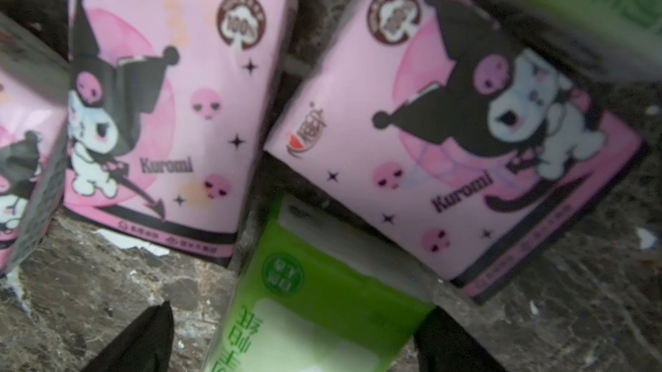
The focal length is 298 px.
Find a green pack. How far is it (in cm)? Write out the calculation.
Location: (305, 332)
Opposite edges: (233, 294), (389, 367)
Size in pixels = √((389 − 233)² + (367 − 294)²) = 172 px
Actual size ≈ 5.0 cm
Distance from the camera = focal length × actual size ÷ size in pixels = 298 × 5.0 ÷ 172 = 8.7 cm
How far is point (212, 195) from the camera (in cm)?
7.9
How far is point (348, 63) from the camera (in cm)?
6.5
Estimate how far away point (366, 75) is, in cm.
6.5
